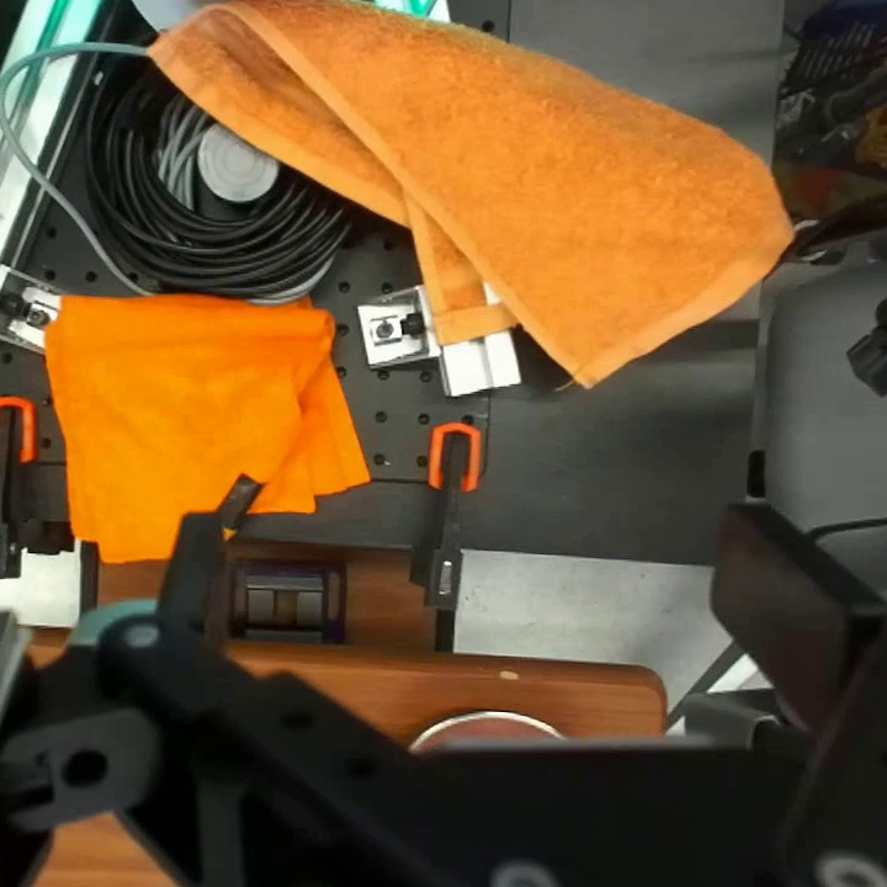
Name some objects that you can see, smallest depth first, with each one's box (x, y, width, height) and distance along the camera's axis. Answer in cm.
1. orange towel: [150, 0, 642, 386], 43.2 cm
2. black cable coil: [85, 59, 266, 242], 49.9 cm
3. black orange clamp: [410, 423, 73, 226], 51.7 cm
4. orange cloth: [44, 296, 326, 267], 52.1 cm

